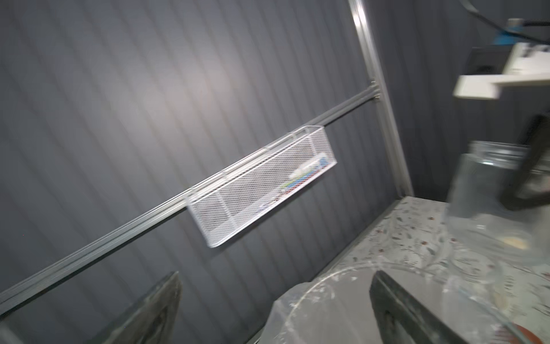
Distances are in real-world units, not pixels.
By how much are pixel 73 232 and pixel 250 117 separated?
1.557 ft

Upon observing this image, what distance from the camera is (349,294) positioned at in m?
0.302

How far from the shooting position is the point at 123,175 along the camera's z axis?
44.3 cm

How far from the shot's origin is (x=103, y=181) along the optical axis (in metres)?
0.429

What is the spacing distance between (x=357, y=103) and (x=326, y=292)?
629 millimetres

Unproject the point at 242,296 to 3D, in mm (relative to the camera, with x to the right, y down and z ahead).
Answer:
(-99, 353, 583)

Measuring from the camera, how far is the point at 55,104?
0.388 m

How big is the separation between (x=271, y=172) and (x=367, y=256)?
44.7 cm

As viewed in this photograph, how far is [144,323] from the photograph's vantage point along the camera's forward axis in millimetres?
68

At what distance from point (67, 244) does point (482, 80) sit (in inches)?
28.46

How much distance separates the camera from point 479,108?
55.7 centimetres

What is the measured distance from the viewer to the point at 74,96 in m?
0.400

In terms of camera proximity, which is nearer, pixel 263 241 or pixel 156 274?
pixel 156 274

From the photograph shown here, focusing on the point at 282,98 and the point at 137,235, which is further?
the point at 282,98

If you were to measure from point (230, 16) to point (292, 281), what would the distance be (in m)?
0.772

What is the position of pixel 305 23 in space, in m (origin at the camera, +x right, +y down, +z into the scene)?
(0.098, -0.442, 0.614)

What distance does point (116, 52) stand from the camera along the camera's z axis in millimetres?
423

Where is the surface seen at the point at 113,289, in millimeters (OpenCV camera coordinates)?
(-378, 259, 449)

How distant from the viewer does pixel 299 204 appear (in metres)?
0.651

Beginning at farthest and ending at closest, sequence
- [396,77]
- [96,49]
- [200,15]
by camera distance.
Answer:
[396,77] > [200,15] > [96,49]

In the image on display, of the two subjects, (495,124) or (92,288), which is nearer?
(92,288)

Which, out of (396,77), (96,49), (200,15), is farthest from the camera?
(396,77)

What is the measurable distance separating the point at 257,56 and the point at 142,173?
422 millimetres
